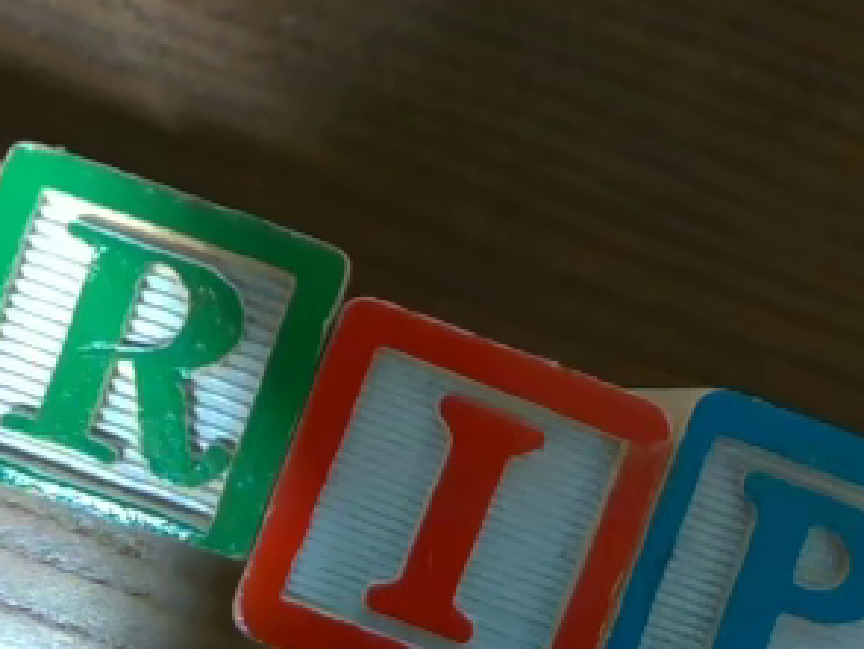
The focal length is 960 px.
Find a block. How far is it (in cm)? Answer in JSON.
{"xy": [474, 462], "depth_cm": 7.9}
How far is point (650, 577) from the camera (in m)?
0.080
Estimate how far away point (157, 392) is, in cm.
7.8
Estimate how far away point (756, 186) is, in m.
0.111
